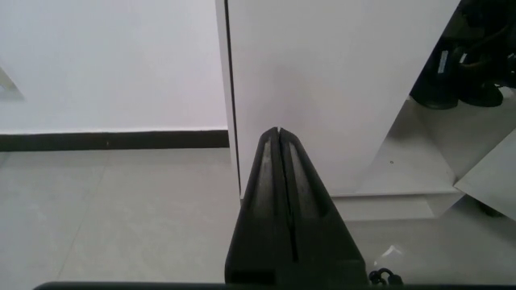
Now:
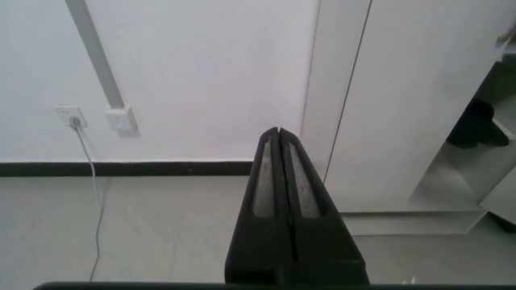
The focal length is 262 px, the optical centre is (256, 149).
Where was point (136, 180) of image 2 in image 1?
[39, 155]
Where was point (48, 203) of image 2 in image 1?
out of view
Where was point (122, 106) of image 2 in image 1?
out of view
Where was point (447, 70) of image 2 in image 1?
out of view
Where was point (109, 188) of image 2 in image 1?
[1, 167]
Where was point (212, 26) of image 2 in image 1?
out of view
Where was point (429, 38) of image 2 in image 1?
out of view
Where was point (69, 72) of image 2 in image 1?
out of view
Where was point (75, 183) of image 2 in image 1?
out of view
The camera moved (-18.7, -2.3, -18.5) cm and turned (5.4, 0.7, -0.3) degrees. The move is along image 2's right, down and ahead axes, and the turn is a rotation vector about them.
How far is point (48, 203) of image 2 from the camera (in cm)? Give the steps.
Match in image 1: out of view, so can't triangulate
Depth by eye: about 78.8 cm
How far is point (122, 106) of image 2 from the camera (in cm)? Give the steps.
Match in image 1: out of view, so can't triangulate
Depth by eye: about 68.8 cm
